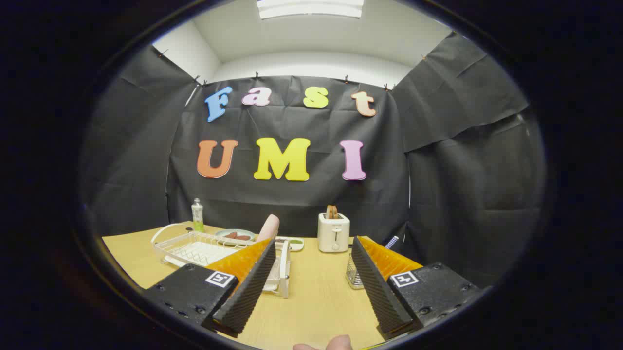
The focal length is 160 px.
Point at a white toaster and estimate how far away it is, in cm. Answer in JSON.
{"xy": [333, 232], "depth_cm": 59.0}
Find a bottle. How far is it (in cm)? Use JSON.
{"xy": [197, 214], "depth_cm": 58.4}
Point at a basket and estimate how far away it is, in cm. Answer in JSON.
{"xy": [354, 277], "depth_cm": 30.7}
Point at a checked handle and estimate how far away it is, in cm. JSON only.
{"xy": [392, 242], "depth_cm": 33.8}
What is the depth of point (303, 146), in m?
1.01
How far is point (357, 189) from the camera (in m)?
1.00
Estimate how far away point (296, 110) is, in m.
1.03
